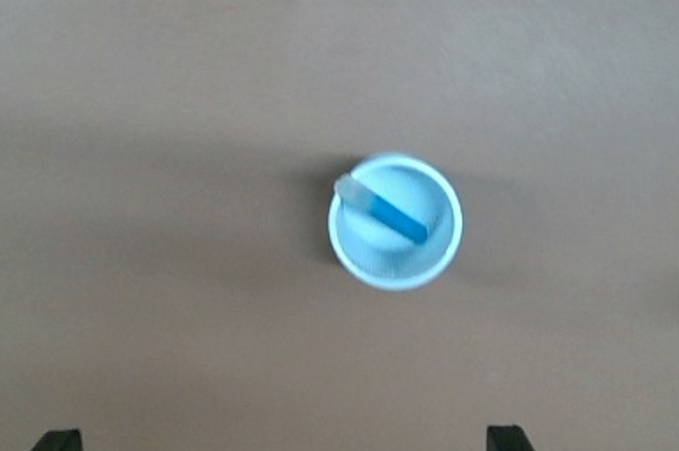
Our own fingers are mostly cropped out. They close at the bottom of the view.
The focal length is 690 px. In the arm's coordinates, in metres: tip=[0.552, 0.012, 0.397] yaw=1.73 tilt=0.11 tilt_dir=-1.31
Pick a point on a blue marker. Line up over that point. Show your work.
Blue marker: at (388, 210)
Where the gripper would land: (366, 200)
Error right in the image ~ 0.020 m
Error up in the image ~ 0.003 m
Image right, in the arm's axes = (cos(yaw), sin(yaw)) = (cos(1.73), sin(1.73)) = (-0.159, 0.987)
Image up, in the arm's axes = (-sin(yaw), cos(yaw)) = (-0.987, -0.159)
Move = error right * image right + error up * image up = 0.020 * (-0.159, 0.987) + 0.003 * (-0.987, -0.159) = (-0.006, 0.019) m
Goal = tip + move = (0.552, 0.012) + (-0.006, 0.019) = (0.546, 0.031) m
Distance to move = sqrt((-0.006)**2 + 0.019**2) = 0.01992 m
Lined up before the move (within 0.02 m)? 0.01992 < 0.02, so yes
